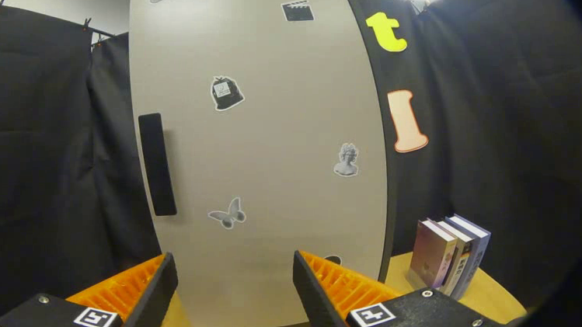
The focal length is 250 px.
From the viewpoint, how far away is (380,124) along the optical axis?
1.144 ft

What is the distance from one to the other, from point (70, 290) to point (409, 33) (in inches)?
78.93

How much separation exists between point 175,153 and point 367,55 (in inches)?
12.30

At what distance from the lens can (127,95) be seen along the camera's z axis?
0.925m

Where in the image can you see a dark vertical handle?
(157, 164)

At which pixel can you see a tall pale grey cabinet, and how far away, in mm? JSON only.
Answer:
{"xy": [263, 131], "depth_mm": 319}

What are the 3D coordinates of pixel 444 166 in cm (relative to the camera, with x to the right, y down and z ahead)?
(68.3, 2.7, 98.2)

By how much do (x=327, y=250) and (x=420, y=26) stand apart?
1.316m

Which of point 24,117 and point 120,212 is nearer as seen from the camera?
point 24,117

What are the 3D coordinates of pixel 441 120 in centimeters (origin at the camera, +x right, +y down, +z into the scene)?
(69.1, -20.4, 99.0)

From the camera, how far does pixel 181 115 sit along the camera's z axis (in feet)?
0.978

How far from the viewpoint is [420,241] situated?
581 millimetres

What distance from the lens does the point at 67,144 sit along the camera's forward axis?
75.1cm

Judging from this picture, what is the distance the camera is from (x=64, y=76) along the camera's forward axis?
2.397 ft

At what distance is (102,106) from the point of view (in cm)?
87.1

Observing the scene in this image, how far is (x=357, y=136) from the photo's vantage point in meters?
0.344

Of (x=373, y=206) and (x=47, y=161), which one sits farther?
(x=47, y=161)

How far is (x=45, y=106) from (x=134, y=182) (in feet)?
1.807

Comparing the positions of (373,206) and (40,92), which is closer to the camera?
(373,206)
